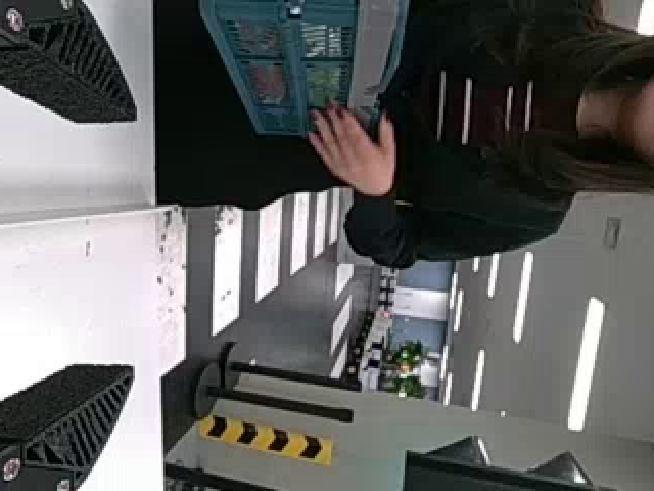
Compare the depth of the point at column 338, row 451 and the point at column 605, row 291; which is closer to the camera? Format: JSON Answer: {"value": "point at column 338, row 451"}
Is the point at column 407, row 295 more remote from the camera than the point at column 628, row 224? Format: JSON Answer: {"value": true}
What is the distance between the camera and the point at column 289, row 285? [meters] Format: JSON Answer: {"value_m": 4.35}
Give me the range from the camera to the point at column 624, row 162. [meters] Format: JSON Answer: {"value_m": 0.53}
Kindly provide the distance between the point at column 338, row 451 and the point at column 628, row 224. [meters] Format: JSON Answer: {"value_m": 2.82}
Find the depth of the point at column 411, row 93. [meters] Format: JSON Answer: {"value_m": 0.62}
